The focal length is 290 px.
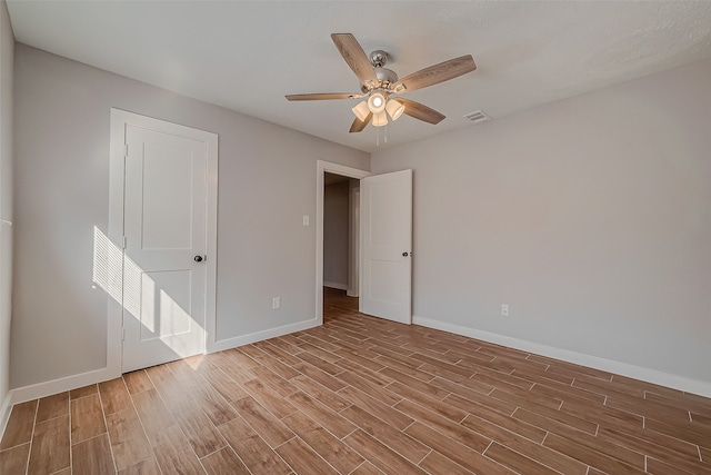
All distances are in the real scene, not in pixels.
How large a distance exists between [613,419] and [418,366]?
1.34 meters

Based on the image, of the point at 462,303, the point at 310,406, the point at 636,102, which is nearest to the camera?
the point at 310,406

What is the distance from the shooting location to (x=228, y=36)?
1.97 m

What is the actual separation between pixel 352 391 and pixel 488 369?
49.5 inches

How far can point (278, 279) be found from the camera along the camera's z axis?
347 cm

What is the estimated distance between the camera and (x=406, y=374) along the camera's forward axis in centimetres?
252

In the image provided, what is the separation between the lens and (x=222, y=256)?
3020 millimetres

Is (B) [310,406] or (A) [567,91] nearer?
(B) [310,406]

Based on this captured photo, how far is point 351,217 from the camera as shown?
20.3 feet

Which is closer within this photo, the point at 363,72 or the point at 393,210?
the point at 363,72

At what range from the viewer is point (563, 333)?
2842mm

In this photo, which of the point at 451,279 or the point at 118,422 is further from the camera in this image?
the point at 451,279

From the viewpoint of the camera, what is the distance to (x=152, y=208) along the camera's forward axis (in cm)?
260

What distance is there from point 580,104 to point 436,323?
278cm

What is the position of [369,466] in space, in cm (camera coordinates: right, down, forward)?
(7, 117, 151)

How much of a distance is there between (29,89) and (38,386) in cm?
211

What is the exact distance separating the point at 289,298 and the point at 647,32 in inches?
149

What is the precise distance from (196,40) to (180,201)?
1.37 m

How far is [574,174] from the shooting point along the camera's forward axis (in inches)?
109

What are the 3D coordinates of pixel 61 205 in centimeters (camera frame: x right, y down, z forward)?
(-218, -24, 219)

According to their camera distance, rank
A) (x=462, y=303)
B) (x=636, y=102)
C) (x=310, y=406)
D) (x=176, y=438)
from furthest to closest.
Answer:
(x=462, y=303) > (x=636, y=102) > (x=310, y=406) > (x=176, y=438)

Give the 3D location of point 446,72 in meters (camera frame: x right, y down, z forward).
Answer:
(0.56, -1.03, 1.84)

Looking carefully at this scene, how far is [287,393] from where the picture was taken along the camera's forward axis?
220 centimetres
